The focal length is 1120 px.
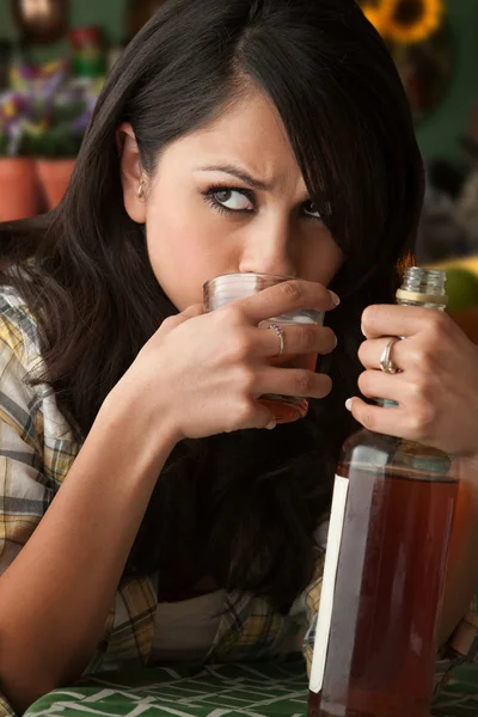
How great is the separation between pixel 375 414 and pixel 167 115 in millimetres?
524

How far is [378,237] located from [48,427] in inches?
18.0

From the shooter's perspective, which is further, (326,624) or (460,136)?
(460,136)

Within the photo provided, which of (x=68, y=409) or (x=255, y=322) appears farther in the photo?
(x=68, y=409)

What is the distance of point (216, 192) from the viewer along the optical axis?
3.96 feet

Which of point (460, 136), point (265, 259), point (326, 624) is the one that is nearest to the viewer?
point (326, 624)

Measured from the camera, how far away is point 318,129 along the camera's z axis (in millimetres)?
1200

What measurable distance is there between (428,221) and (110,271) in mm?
3328

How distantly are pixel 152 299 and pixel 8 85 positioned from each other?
3873mm

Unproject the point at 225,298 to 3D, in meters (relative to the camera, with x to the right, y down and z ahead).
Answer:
(-0.01, -0.06, 1.05)

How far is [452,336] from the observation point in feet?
3.16

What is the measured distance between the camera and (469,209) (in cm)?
476

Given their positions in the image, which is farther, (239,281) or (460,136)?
(460,136)

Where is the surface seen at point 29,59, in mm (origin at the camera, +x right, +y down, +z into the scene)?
(-976, -1393, 5199)

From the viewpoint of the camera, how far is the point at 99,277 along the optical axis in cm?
138

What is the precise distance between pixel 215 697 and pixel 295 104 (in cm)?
61

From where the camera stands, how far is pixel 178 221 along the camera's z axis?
1.24 m

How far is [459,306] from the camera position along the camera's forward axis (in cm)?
223

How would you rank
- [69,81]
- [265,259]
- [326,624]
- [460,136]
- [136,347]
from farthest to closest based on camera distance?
1. [460,136]
2. [69,81]
3. [136,347]
4. [265,259]
5. [326,624]

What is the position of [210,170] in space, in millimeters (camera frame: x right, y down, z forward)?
(-30, -202, 1198)

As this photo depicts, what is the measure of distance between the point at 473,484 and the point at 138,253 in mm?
528

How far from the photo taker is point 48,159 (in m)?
3.14

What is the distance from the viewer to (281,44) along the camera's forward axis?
1.24 meters
